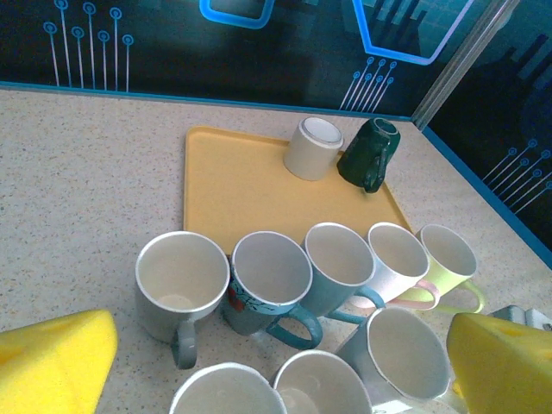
Q: After a horizontal mirror of the image, is the lime-green mug at column 461, row 263 found to the left or right of the dark green mug at column 363, row 164?
[A] right
[B] left
A: B
Q: Moving a pointer rightward across the image, is the dark green mug at column 363, row 164 reached after the lime-green mug at column 461, row 263?
[A] no
[B] yes
A: A
